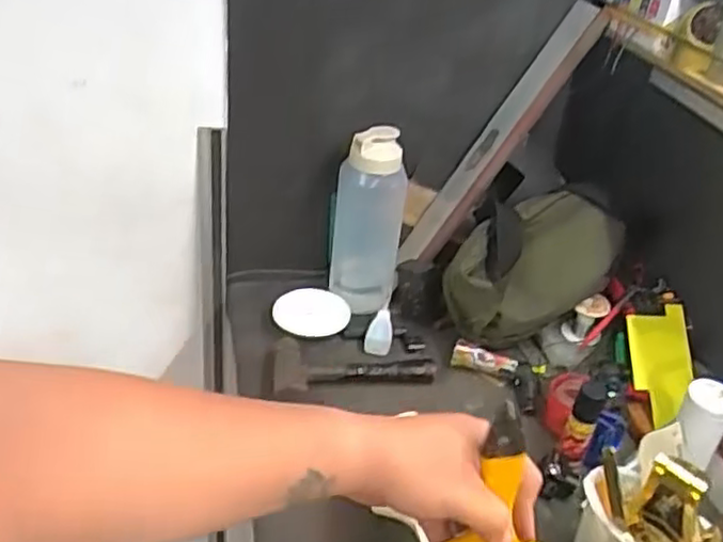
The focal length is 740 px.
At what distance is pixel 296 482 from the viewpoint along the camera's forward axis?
439 mm

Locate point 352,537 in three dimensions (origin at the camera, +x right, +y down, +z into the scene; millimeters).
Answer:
(-8, 262, 725)

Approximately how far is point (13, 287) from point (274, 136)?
437 millimetres

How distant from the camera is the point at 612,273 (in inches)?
39.53

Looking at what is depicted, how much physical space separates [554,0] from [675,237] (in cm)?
35.4

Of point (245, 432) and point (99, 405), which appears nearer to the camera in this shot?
point (99, 405)

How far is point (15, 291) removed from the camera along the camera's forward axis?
1069 millimetres

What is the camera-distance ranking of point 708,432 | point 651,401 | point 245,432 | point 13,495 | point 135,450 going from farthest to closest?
point 651,401 → point 708,432 → point 245,432 → point 135,450 → point 13,495

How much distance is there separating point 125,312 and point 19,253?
16.8cm

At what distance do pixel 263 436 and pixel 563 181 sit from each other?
73.4 cm

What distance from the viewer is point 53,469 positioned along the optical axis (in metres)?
0.352

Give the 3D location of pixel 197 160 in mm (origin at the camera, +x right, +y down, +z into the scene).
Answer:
(-224, -151, 1006)

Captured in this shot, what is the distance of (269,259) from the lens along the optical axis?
1.086 meters

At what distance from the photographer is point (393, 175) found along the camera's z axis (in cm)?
94.8

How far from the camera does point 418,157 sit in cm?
105.6

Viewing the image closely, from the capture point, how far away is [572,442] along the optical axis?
0.820m

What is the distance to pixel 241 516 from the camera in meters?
0.432

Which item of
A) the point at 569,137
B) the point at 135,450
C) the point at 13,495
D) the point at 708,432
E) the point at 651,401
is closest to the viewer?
the point at 13,495

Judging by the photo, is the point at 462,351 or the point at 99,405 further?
the point at 462,351

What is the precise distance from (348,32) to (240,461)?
683 millimetres

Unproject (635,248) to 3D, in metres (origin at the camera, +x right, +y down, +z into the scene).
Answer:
(0.375, -0.031, 1.008)

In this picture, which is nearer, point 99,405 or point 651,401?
point 99,405

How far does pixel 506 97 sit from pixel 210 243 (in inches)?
18.63
